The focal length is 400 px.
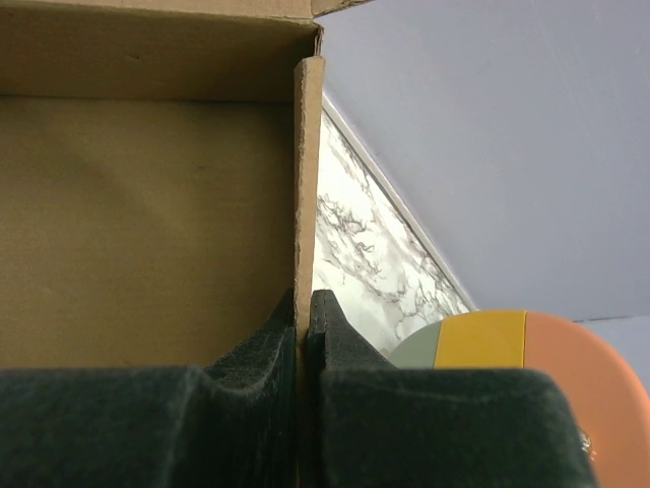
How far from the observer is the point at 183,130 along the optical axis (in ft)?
0.545

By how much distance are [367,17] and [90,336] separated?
0.422 meters

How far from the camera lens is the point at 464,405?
0.105 feet

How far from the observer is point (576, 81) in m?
0.403

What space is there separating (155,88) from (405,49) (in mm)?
367

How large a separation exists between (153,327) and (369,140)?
0.437 m

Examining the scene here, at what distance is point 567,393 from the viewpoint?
28.7cm

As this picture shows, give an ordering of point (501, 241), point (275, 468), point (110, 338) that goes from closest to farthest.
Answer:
point (275, 468)
point (110, 338)
point (501, 241)

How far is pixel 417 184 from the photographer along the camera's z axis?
0.567m

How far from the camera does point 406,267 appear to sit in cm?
54.8

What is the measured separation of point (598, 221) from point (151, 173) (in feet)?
1.749

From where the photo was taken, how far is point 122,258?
16.2 cm

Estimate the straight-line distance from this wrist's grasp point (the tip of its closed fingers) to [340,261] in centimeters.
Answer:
30.5

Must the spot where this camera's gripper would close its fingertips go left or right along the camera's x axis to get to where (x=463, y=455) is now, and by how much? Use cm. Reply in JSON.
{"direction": "right", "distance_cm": 1.7}

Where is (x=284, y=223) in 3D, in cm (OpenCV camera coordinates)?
(-1.8, -1.0, 17.0)

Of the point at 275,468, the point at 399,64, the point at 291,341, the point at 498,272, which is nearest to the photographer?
the point at 275,468

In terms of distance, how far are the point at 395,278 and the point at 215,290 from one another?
0.383 meters

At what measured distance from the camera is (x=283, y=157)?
170 millimetres

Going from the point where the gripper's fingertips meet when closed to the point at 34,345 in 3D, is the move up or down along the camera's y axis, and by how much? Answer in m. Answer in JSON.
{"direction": "down", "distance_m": 0.022}

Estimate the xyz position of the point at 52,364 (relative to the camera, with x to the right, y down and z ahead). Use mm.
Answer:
(-113, 49, 162)

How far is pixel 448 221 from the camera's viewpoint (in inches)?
23.29

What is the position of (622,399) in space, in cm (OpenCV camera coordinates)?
(19.8, 10.3, 26.5)

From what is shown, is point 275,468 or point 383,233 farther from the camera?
point 383,233

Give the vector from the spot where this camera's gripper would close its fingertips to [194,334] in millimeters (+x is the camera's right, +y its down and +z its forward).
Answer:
(-48, 19, 16)

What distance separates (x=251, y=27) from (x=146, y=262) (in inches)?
3.97

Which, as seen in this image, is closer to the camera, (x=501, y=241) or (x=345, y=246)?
(x=345, y=246)

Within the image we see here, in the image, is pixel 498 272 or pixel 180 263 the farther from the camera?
pixel 498 272
